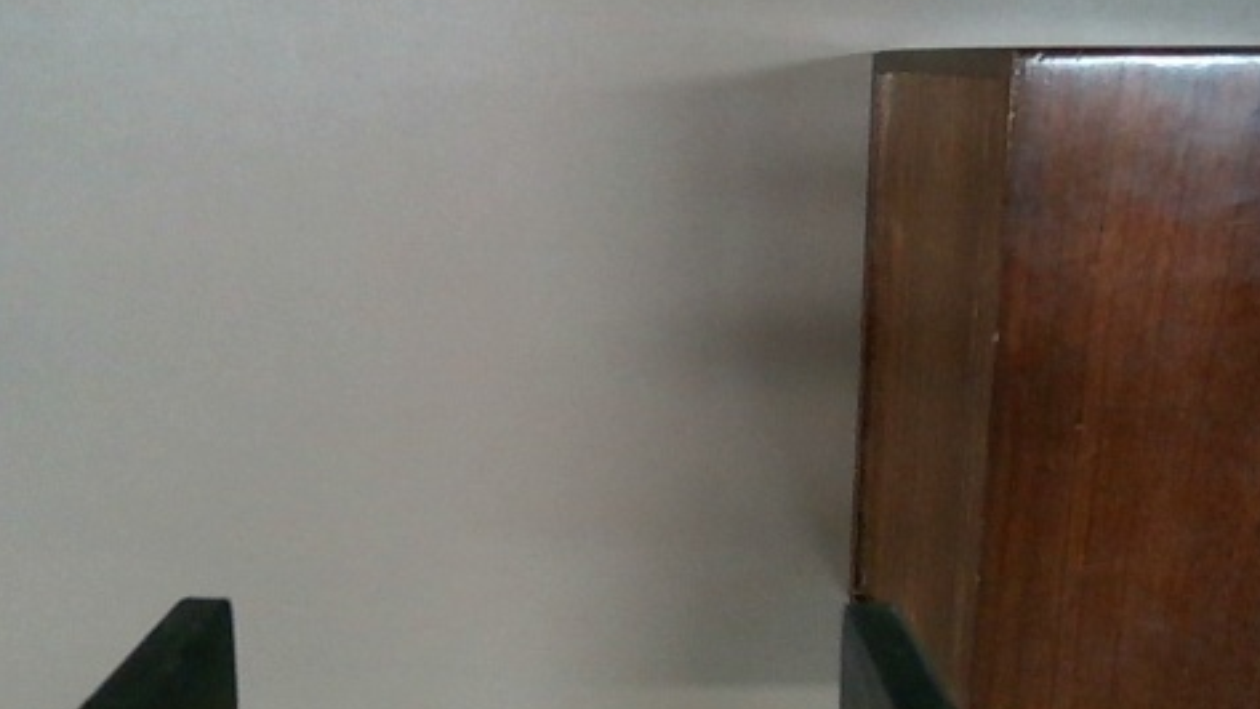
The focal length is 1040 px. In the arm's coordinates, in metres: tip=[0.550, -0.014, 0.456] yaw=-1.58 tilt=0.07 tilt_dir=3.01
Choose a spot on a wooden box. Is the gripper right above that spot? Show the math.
Wooden box: at (1154, 510)
Spot straight below the gripper: (592, 249)
Offset right in the picture ≈ 0.236 m
Offset up in the picture ≈ -0.085 m
Picture right, in the arm's axes = (cos(yaw), sin(yaw)) = (cos(-1.58), sin(-1.58)) = (-0.009, -1.000)
Picture up, in the arm's axes = (-sin(yaw), cos(yaw)) = (1.000, -0.009)
Move = offset right * picture right + offset up * picture up = 0.236 * (-0.009, -1.000) + (-0.085) * (1.000, -0.009) = (-0.087, -0.235) m
Target = tip + move = (0.550, -0.014) + (-0.087, -0.235) = (0.463, -0.249) m
Length of the move = sqrt((-0.087)^2 + (-0.235)^2) = 0.251 m
Lined up (within 0.02 m)? 0.251 >= 0.02, so no
